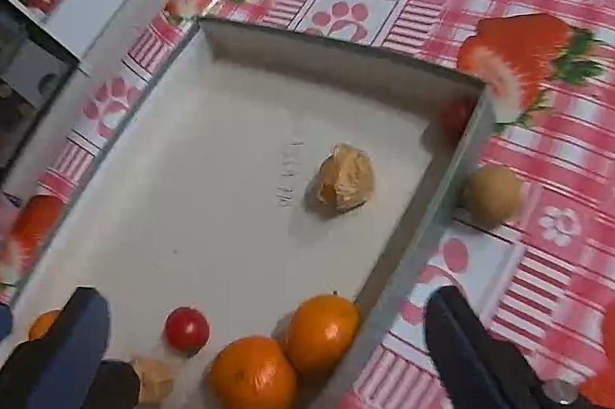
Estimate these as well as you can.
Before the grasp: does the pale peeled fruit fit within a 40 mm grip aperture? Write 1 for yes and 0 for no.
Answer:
1
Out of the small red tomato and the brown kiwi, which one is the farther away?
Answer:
small red tomato
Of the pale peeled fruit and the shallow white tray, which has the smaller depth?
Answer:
pale peeled fruit
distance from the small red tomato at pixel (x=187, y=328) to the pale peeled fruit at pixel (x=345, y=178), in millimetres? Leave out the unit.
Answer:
107
